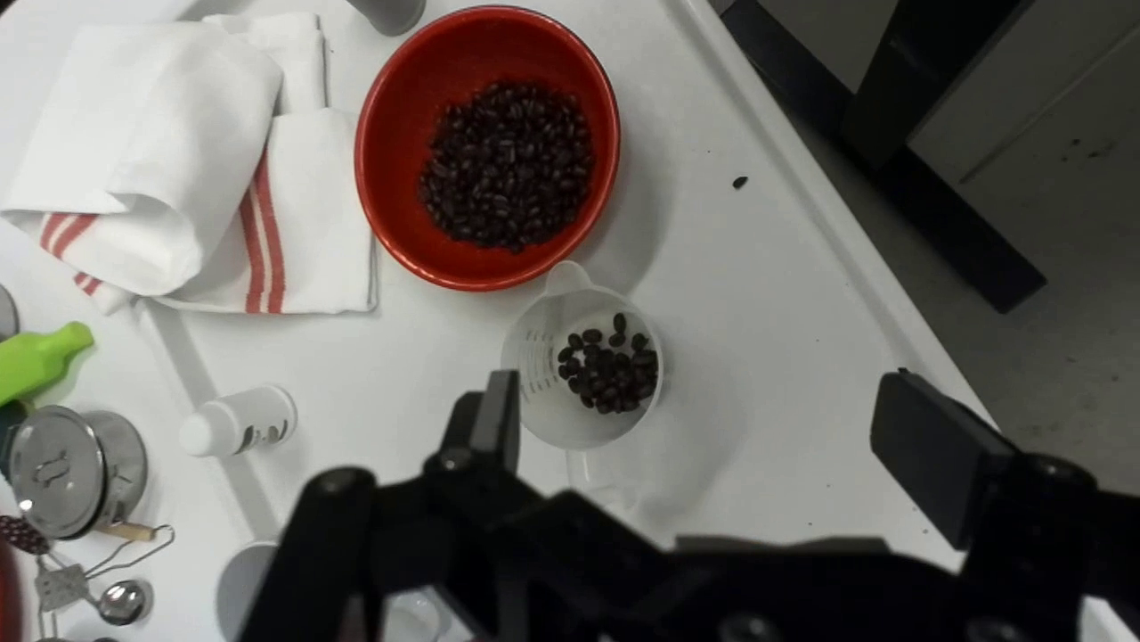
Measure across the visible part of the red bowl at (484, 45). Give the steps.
True span ~ 16.2 cm
Opposite edges: (386, 248), (587, 47)
Apparent span = sqrt((587 - 386)**2 + (248 - 47)**2) = 284 px
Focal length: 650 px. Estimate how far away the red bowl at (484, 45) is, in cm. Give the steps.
Depth = focal length * true span / apparent span = 650 * 16.2 / 284 = 37.1 cm
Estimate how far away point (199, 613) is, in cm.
50.7
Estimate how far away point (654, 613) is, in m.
0.075
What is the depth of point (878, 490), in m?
0.367
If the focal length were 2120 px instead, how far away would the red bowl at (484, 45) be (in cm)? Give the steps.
Depth = focal length * true span / apparent span = 2120 * 16.2 / 284 = 120.9 cm
